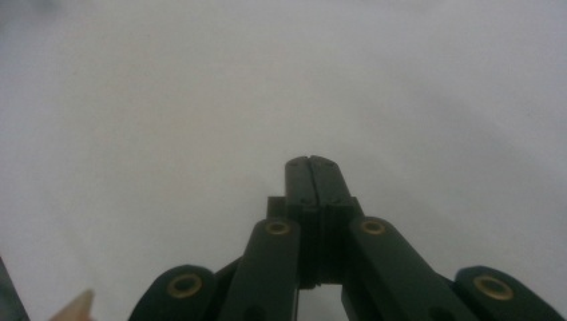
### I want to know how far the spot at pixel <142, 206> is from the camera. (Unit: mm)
about 164 millimetres

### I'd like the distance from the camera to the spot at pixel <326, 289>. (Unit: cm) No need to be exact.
about 14 centimetres

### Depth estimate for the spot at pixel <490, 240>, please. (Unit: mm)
about 141 millimetres

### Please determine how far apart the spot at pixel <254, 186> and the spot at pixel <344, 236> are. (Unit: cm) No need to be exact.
about 9 centimetres

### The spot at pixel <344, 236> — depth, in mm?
about 76 millimetres

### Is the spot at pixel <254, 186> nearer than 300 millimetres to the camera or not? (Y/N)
Y

